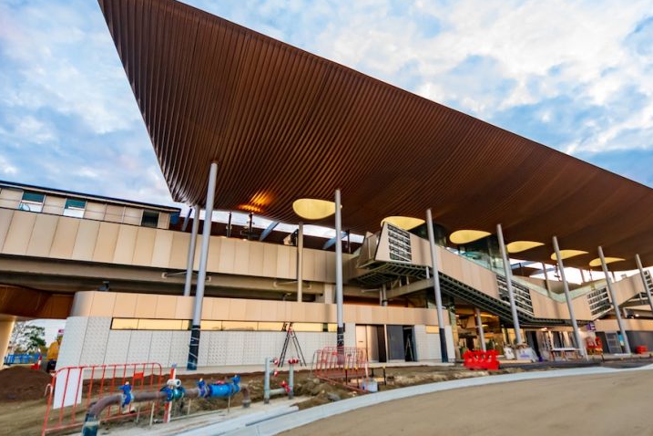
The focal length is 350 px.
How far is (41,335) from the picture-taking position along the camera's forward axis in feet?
203

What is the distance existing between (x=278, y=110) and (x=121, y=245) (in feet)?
42.5

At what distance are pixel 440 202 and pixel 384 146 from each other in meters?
8.07

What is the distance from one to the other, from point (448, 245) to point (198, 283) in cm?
2369

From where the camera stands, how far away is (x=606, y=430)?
17.0 feet

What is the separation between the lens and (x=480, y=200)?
26431 millimetres

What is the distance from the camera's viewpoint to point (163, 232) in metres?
23.4

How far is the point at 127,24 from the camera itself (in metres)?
15.1

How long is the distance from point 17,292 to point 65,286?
2391mm

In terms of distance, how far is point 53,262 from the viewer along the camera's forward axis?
70.1 feet

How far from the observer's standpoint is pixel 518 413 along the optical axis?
22.3 ft

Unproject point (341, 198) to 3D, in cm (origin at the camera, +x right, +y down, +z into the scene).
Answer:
(116, -144, 2604)

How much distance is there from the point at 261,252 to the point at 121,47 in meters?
14.6

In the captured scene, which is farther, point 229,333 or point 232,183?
point 232,183

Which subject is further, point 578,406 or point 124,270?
point 124,270

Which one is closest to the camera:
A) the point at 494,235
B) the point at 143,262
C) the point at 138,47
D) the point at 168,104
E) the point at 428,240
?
the point at 138,47

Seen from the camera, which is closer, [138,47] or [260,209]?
[138,47]

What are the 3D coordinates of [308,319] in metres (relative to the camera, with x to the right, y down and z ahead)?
(-1.13, 6.62, 22.40)

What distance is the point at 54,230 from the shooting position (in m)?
20.7

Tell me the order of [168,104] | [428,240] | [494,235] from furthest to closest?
1. [494,235]
2. [428,240]
3. [168,104]

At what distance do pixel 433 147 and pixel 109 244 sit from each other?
821 inches

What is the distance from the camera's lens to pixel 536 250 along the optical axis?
36721 millimetres

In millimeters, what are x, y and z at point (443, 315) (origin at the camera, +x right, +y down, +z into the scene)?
(8884, 7316, 25464)
